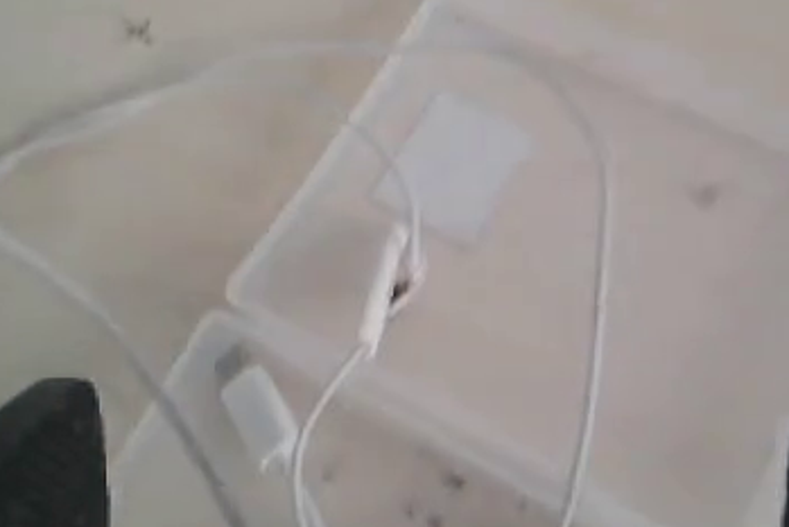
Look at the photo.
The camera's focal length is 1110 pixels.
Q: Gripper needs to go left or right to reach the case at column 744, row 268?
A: Right.
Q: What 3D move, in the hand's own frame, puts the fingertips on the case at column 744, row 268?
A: 6.4 centimetres right, 3.1 centimetres down and 10.7 centimetres forward.
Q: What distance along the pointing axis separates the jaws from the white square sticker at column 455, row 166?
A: 12.7 centimetres.
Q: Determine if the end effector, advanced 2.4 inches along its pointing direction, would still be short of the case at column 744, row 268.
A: Yes.
